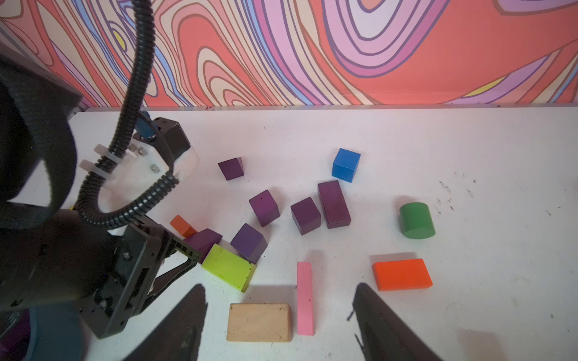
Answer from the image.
Along its longest axis, how long is the plain wooden block at pixel [259, 322], in centimeters? Digits only.
=> 6.2
How wide is the cube at pixel [250, 243], for grasping purposes, in centimeters? Digits only.
=> 3.9
How far from the camera would you say the cube at pixel [250, 243] is, in centimeters? Digits only.
=> 24.2
